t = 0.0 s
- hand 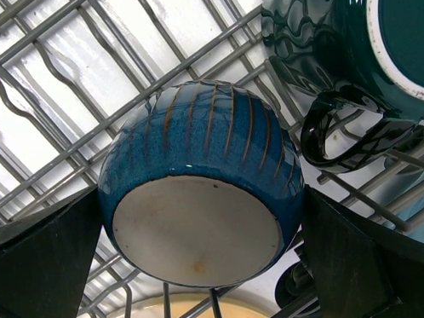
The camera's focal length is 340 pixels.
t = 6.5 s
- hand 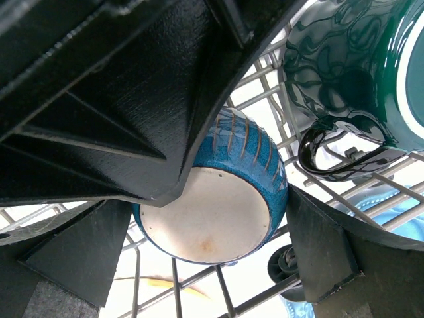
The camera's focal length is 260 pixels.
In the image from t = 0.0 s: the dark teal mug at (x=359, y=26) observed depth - 10 centimeters
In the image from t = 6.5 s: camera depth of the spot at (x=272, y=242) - 24 centimeters
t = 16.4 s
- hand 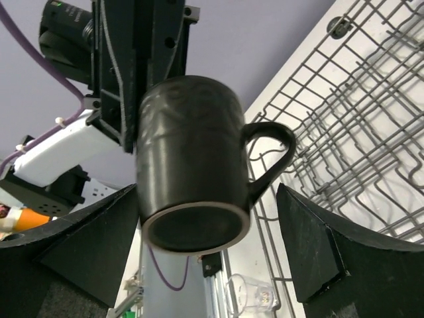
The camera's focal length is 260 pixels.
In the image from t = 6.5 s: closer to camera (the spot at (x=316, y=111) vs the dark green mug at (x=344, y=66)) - the dark green mug at (x=344, y=66)
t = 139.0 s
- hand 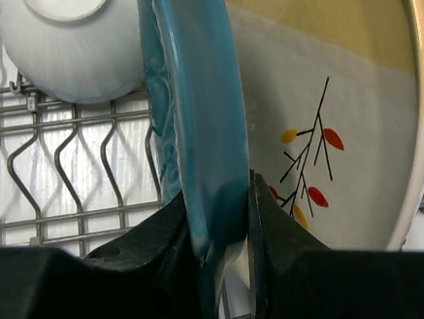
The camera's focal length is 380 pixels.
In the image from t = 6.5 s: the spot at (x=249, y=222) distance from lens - 12 centimeters
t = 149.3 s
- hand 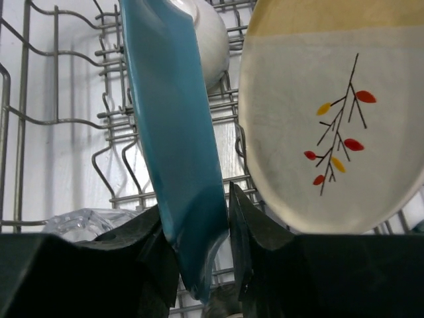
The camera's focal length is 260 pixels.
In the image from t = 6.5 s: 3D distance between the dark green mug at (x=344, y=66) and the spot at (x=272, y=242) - 17 centimeters
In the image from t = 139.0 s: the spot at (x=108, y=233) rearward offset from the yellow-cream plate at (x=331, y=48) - 14 centimeters
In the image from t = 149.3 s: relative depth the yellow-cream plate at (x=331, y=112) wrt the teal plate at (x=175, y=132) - 7 centimeters
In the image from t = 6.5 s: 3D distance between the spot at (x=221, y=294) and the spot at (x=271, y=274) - 11 centimeters
